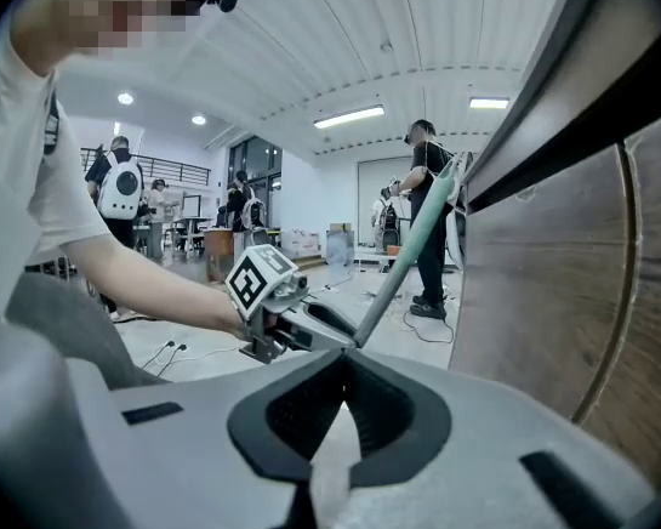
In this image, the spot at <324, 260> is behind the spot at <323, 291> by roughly 8 ft.
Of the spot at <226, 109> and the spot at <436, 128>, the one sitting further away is the spot at <436, 128>.
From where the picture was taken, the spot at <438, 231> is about 4 ft away.
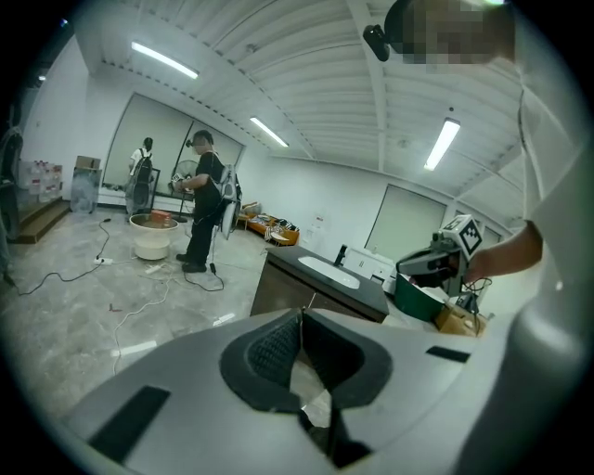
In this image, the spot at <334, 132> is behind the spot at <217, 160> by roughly 4 ft.
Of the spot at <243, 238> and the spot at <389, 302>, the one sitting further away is the spot at <243, 238>.
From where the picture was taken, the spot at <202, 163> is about 4 ft away.
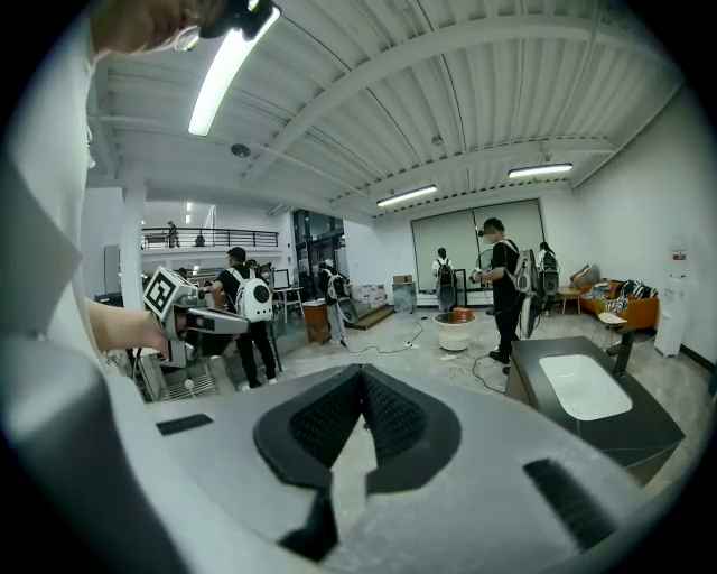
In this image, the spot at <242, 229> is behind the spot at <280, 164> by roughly 17 ft.
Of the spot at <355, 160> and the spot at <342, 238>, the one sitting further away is the spot at <342, 238>.
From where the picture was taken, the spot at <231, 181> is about 7 ft away.
